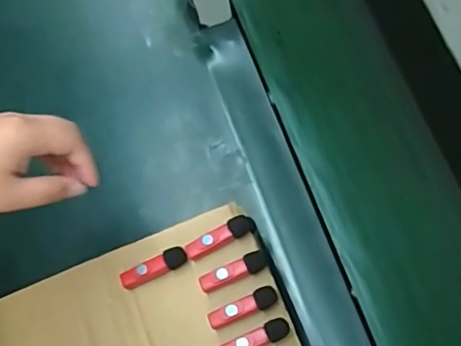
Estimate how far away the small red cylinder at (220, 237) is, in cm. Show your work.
Opposite edges: (186, 253), (253, 220)
Real size parallel to the image plane ≈ 7.0 cm
Apparent size = √((253 − 186)² + (253 − 220)²) = 75 px
Focal length ≈ 540 px
Distance from the camera = focal length × real size ÷ apparent size = 540 × 7.0 ÷ 75 = 50.4 cm
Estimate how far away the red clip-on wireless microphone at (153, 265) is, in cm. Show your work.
Opposite edges: (121, 283), (186, 253)
Real size parallel to the image plane ≈ 6.7 cm
Apparent size = √((186 − 121)² + (283 − 253)²) = 72 px
Distance from the camera = focal length × real size ÷ apparent size = 540 × 6.7 ÷ 72 = 50.2 cm
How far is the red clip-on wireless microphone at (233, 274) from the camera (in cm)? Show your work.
Opposite edges: (199, 285), (266, 258)
Real size parallel to the image plane ≈ 6.7 cm
Apparent size = √((266 − 199)² + (285 − 258)²) = 72 px
Distance from the camera = focal length × real size ÷ apparent size = 540 × 6.7 ÷ 72 = 50.2 cm
